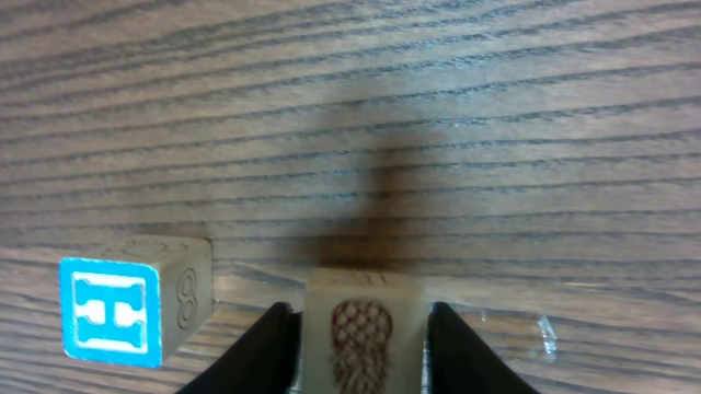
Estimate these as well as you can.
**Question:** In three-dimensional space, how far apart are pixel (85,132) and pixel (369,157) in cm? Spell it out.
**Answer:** Ten centimetres.

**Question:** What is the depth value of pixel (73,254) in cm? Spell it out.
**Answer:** Thirteen centimetres.

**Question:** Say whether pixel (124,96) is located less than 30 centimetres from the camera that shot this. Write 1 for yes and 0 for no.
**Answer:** 1

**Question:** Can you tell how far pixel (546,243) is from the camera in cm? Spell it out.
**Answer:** Eleven centimetres.

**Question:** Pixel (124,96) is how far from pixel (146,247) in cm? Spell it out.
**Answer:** Five centimetres.

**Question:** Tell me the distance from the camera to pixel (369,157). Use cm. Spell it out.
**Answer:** Twelve centimetres.

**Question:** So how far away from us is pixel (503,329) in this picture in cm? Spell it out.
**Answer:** Twelve centimetres.

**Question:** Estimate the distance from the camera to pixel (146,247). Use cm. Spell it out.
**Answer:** Eleven centimetres.

